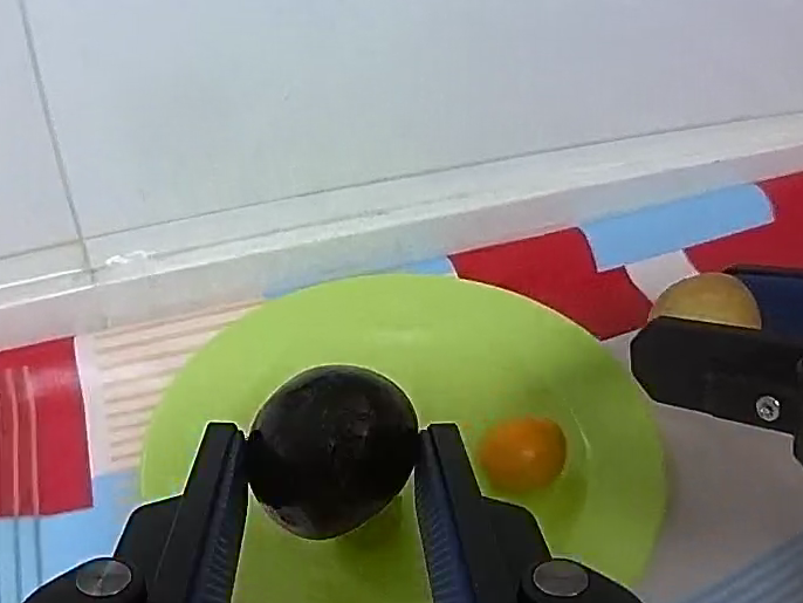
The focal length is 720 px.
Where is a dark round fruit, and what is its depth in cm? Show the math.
Location: (333, 467)
Opposite edges: (267, 513), (396, 384)
Apparent size = √((396 - 267)² + (513 - 384)²) = 182 px
True size ≈ 3.0 cm
Depth = focal length × true size / apparent size = 720 × 3.0 / 182 = 11.9 cm
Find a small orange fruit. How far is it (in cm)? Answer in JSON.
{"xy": [522, 450], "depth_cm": 26.7}
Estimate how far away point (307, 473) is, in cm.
10.8
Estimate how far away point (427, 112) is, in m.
0.357
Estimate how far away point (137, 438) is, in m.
0.316
